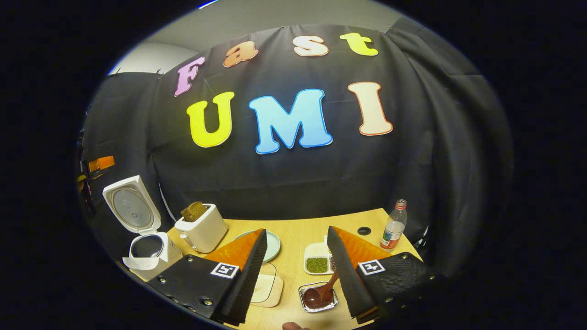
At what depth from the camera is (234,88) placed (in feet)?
1.914

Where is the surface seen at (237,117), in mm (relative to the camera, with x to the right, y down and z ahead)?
(-263, -266, 613)

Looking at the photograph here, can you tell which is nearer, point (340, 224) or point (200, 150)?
point (340, 224)

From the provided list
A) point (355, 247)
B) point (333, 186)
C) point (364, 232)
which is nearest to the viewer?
point (355, 247)

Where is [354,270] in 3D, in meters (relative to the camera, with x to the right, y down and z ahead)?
(0.038, 0.072, 0.064)

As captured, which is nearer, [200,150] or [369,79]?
[369,79]

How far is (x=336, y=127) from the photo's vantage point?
1.901 ft

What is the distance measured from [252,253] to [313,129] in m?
0.576

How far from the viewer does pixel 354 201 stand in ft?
2.099

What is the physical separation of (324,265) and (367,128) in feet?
2.001

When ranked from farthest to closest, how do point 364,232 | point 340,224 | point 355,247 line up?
point 340,224
point 364,232
point 355,247

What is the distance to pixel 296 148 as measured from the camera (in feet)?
2.023

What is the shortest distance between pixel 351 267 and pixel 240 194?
2.295 ft

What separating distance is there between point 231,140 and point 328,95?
50.0cm

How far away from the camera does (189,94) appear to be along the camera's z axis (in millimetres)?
599

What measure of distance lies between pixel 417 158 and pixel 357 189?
353 mm

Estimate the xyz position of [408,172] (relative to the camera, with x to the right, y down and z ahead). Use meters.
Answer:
(0.544, 0.025, 0.541)

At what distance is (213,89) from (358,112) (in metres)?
0.741

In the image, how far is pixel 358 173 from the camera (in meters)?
0.608

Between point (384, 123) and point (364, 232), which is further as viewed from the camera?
point (384, 123)

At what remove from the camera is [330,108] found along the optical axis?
56.6cm

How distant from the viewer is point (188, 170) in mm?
696

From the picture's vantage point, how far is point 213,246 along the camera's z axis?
44.0 centimetres
